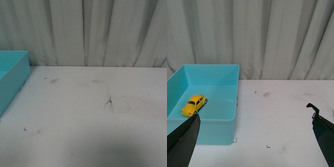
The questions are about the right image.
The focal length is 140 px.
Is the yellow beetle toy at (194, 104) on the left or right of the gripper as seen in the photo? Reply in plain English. Left, that's it.
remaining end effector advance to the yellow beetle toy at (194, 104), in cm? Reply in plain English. 28.3 cm or so.
